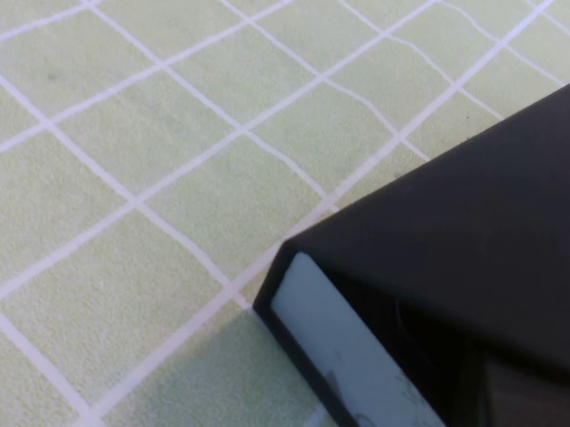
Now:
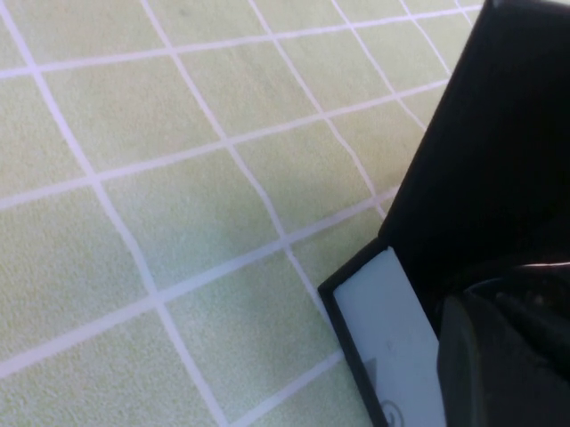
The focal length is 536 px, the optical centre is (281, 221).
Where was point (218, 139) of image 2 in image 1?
[124, 201]
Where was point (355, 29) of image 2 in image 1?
[256, 22]
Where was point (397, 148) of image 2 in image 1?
[338, 134]
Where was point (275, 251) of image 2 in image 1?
[222, 305]
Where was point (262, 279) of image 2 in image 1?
[213, 345]
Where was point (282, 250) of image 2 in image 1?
[232, 301]
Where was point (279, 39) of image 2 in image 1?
[170, 65]
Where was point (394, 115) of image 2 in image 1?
[324, 98]
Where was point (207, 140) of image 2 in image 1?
[111, 207]
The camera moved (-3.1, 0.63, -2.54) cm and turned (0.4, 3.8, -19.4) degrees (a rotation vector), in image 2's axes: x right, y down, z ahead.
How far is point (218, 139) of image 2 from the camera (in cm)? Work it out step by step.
In image 1: (124, 201)
Lens distortion: small
Corrected for the turn = (124, 201) rotated by (-0.4, -3.8, 19.4) degrees = (101, 146)
Shift in x = 101 - 218 = -117 px
Pixels from centre = 101 - 281 = -180 px
Depth = (focal length × move right - pixels from centre × move ahead) / shift = (536 × (-3.1) - (-180) × (-2.54)) / (-117) = (-1661.6 - 457.2) / (-117) = -2118.8 / (-117) = 18.1 cm
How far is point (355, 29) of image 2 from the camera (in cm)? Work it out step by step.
In image 1: (256, 22)
Lens distortion: small
Corrected for the turn = (256, 22) rotated by (-0.4, -3.8, 19.4) degrees = (288, 23)
Shift in x = 288 - 355 = -67 px
Pixels from centre = 288 - 281 = 7 px
Depth = (focal length × move right - pixels from centre × move ahead) / shift = (536 × (-3.1) - 7 × (-2.54)) / (-67) = (-1661.6 - (-17.78)) / (-67) = -1643.82 / (-67) = 24.5 cm
